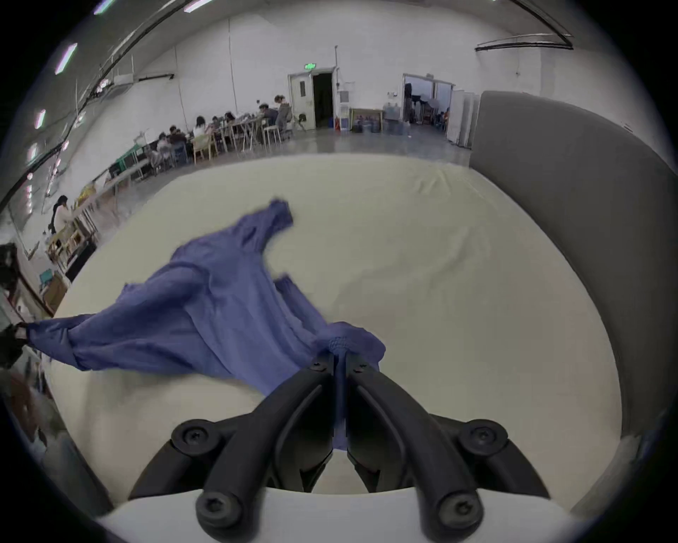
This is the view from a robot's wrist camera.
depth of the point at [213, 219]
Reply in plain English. The depth of the point at [213, 219] is 51.8 centimeters.
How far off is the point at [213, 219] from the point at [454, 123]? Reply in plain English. The point at [454, 123] and the point at [213, 219] sit about 708.4 centimeters from each other.
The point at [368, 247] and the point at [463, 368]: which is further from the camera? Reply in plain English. Seen from the camera, of the point at [368, 247] and the point at [463, 368] the further one is the point at [368, 247].
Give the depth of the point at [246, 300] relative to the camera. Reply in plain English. The point at [246, 300] sits 28.3 centimeters from the camera.
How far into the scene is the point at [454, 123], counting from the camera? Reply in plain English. The range from the camera to the point at [454, 123] is 439.2 centimeters.
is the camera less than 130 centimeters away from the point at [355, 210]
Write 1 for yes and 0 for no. 1
